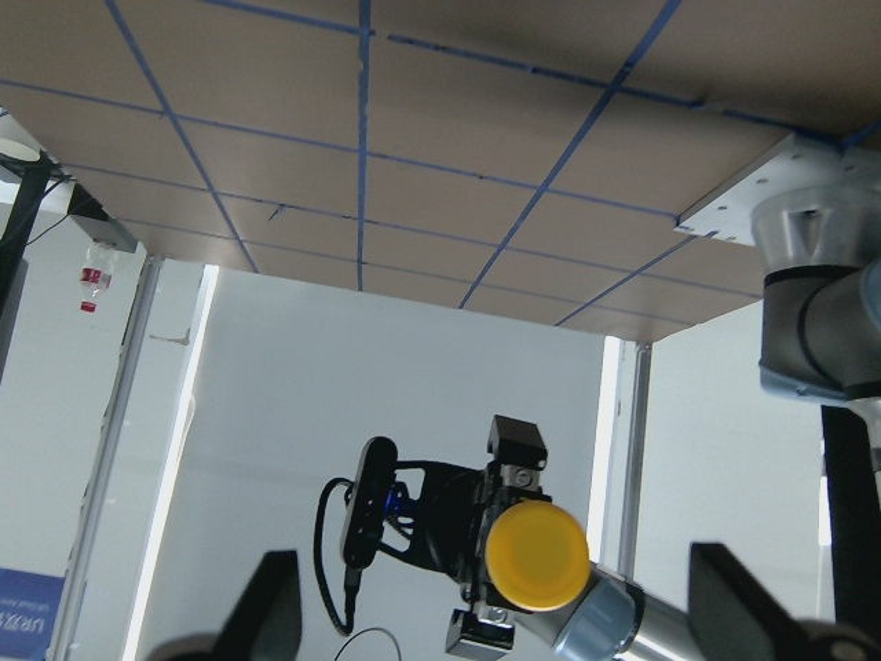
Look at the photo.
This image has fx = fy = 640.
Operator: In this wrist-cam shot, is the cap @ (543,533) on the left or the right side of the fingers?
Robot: right
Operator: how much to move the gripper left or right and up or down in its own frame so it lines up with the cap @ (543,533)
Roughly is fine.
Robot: 0.03 meters to the right / 0.03 meters down
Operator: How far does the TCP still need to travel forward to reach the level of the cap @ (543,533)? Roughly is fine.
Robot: 0.08 meters
